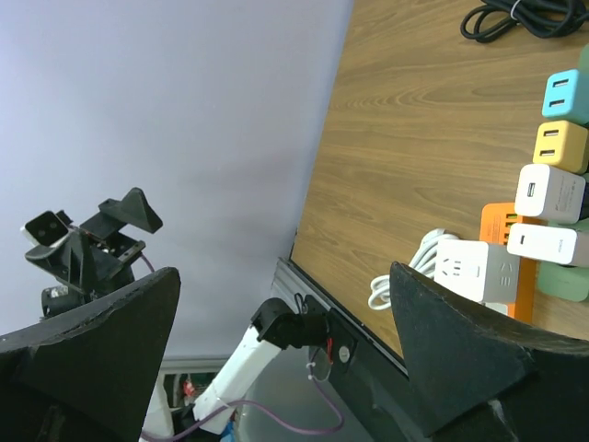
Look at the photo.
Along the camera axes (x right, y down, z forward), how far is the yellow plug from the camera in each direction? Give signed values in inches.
(8.9, -2.8, 12.1)

